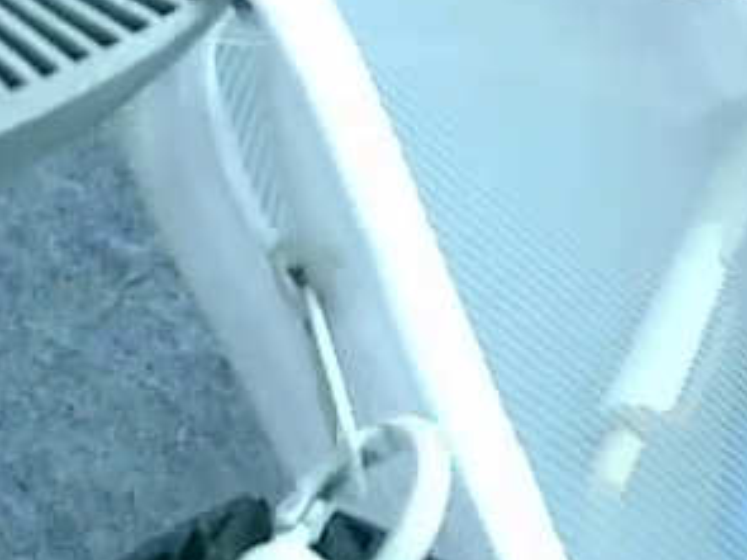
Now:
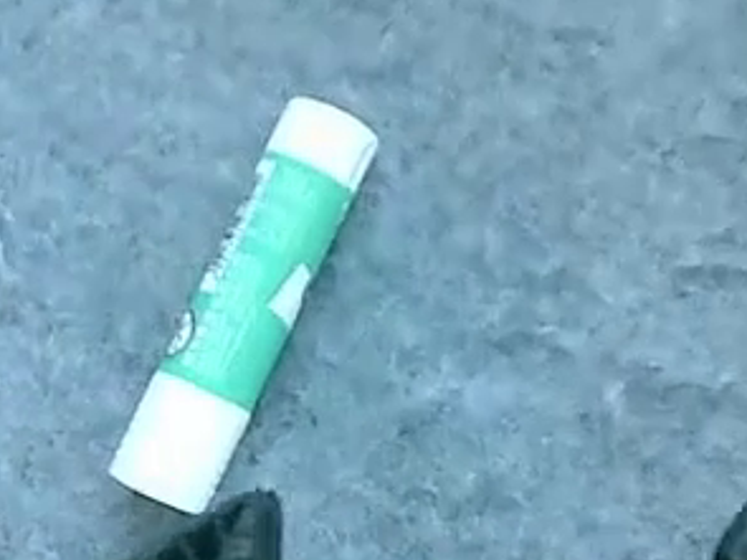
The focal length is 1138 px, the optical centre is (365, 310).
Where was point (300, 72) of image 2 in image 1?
out of view
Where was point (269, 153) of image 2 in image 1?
out of view
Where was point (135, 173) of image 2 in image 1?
out of view
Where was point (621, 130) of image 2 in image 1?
out of view
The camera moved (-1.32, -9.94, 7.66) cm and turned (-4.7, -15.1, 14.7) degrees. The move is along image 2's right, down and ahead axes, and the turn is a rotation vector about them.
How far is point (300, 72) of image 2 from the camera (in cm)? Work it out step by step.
In image 1: out of view, so can't triangulate
Depth ≈ 24.4 cm
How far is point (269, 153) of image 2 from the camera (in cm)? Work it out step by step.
In image 1: out of view, so can't triangulate
Depth ≈ 22.2 cm
